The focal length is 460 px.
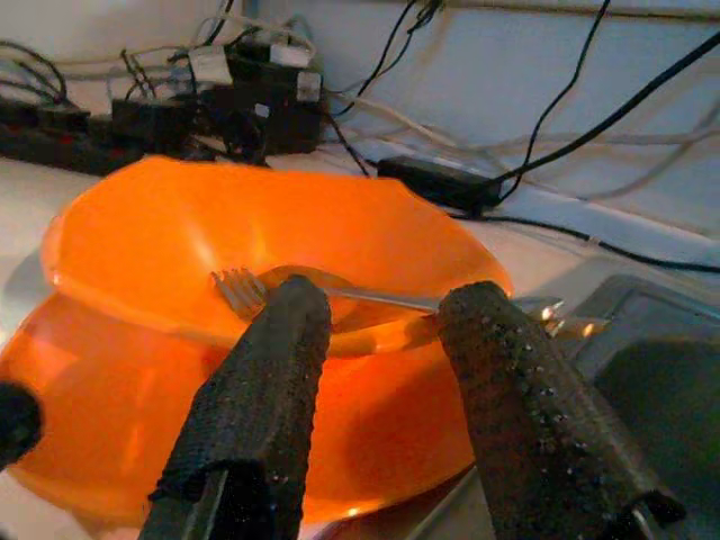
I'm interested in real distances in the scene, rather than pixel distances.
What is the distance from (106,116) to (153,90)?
0.219 meters

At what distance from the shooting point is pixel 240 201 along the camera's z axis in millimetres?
270

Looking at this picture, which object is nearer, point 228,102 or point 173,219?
point 173,219

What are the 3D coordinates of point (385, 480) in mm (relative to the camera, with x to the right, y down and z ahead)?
(9, 73, 149)

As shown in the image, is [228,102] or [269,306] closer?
[269,306]

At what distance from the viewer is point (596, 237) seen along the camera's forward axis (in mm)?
438

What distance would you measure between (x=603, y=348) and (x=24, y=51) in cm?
68.0

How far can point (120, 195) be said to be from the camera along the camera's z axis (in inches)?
8.83

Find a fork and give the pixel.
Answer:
(388, 299)

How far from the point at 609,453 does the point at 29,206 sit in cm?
42.0

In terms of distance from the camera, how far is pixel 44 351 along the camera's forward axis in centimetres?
18.5

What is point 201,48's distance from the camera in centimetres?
55.9

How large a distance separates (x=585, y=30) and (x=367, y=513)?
432 millimetres

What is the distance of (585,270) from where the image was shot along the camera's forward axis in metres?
0.387

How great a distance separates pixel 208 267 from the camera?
251 mm

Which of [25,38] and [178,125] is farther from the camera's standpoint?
[25,38]

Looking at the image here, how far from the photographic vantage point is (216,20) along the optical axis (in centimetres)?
69.6

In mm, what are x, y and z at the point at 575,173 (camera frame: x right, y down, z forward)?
(216, -89, 445)
